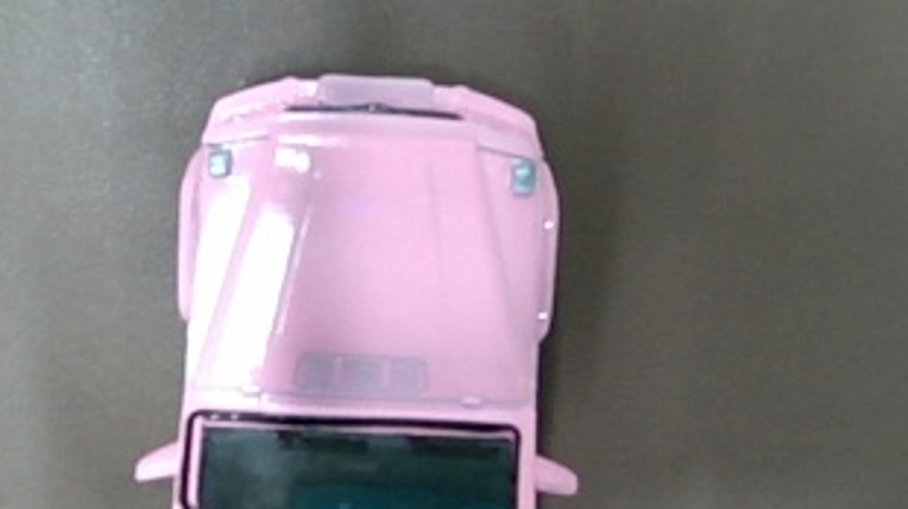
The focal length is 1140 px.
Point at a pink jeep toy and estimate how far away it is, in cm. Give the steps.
Position in the image: (364, 215)
Edge pixels: (180, 298), (548, 310)
Apparent span = √((548 - 180)² + (310 - 298)²) = 368 px
Physical span ≈ 4.5 cm
Depth = focal length × physical span / apparent span = 1140 × 4.5 / 368 = 13.9 cm
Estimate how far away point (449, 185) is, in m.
0.135
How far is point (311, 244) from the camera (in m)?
0.135
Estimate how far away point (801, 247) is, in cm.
17.3
